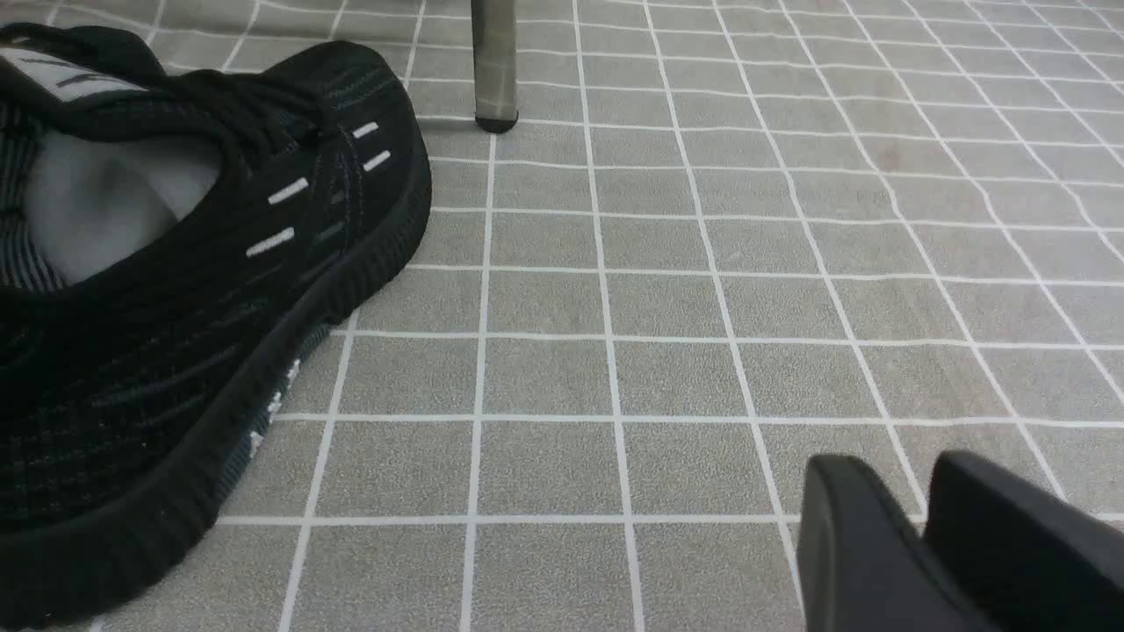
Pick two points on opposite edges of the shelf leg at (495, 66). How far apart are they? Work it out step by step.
Actual span: about 2.2 cm
Endpoints: (473, 67), (516, 66)
Apparent span = sqrt((516 - 473)^2 + (67 - 66)^2) = 43 px
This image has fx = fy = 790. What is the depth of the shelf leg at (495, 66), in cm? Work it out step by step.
Depth = focal length * actual span / apparent span = 790 * 2.2 / 43 = 40.4 cm
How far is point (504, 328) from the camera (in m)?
0.318
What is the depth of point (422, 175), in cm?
35.7
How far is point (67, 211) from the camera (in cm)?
26.2
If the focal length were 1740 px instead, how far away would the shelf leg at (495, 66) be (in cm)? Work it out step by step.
Depth = focal length * actual span / apparent span = 1740 * 2.2 / 43 = 89.0 cm
